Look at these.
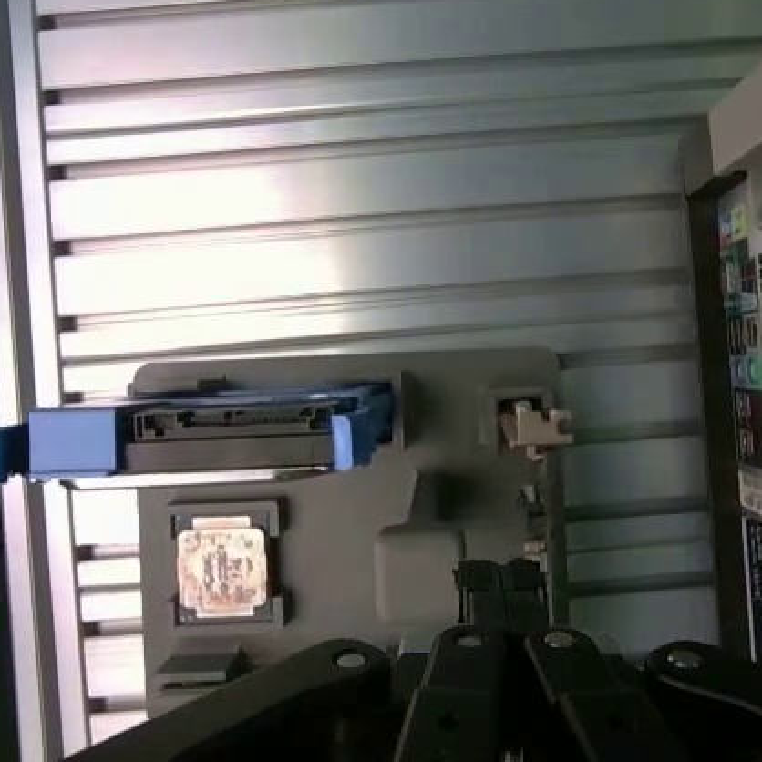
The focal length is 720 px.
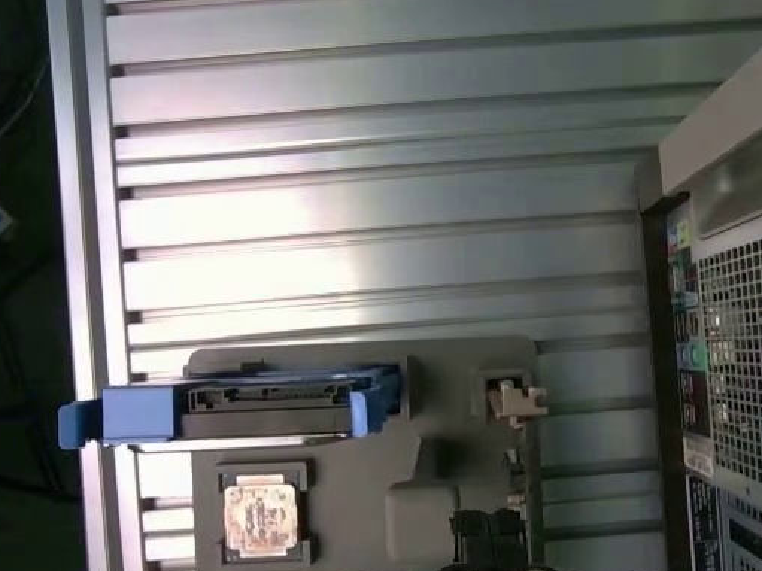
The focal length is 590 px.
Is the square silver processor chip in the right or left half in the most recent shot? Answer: left
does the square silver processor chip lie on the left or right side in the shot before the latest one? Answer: left
